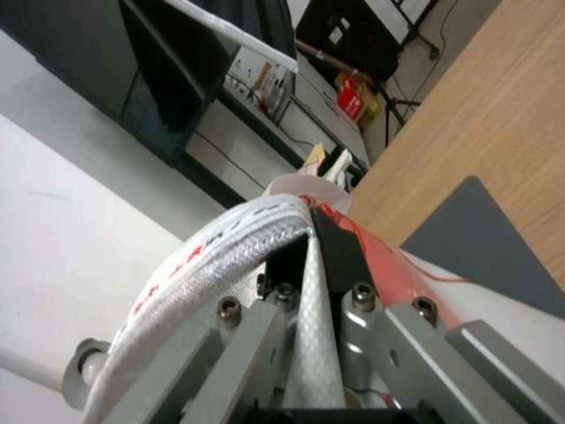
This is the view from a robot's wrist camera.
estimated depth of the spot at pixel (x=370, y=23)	236 cm.
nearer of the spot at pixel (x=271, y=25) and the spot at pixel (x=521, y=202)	The spot at pixel (x=521, y=202).
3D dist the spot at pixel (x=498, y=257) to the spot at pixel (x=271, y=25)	96 cm.
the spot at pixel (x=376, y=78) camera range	254 cm.
